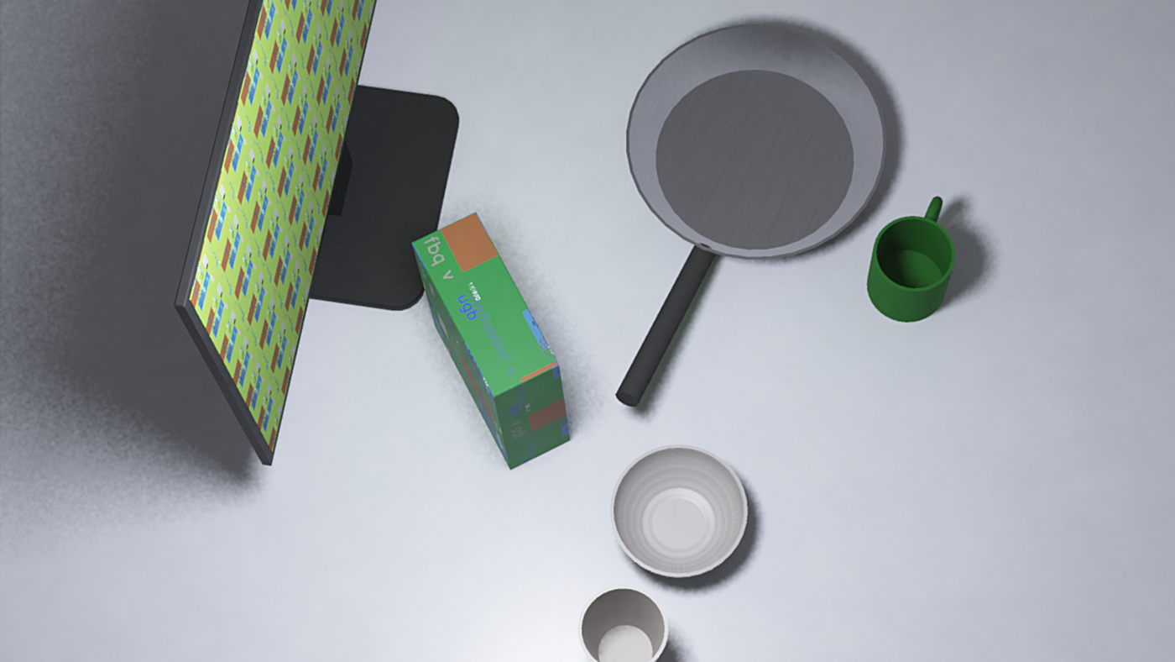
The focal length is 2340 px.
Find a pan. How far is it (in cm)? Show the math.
Pixel: (749, 156)
Edge pixels: (631, 108), (759, 259)
Size in pixels = √((759 − 631)² + (259 − 108)²) = 198 px
True size ≈ 18.5 cm
Depth = focal length × true size / size in pixels = 2340 × 18.5 / 198 = 218.6 cm
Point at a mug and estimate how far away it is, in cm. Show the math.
Pixel: (911, 266)
Edge pixels: (901, 320), (921, 217)
Size in pixels = √((921 − 901)² + (320 − 217)²) = 105 px
True size ≈ 9.6 cm
Depth = focal length × true size / size in pixels = 2340 × 9.6 / 105 = 213.9 cm
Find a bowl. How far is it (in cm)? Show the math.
Pixel: (678, 511)
Edge pixels: (631, 462), (726, 558)
Size in pixels = √((726 − 631)² + (558 − 462)²) = 135 px
True size ≈ 11.8 cm
Depth = focal length × true size / size in pixels = 2340 × 11.8 / 135 = 204.5 cm
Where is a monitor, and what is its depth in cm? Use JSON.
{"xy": [292, 195], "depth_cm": 193.5}
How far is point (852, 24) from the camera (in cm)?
225.0
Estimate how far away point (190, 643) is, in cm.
205.9
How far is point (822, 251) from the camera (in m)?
2.168
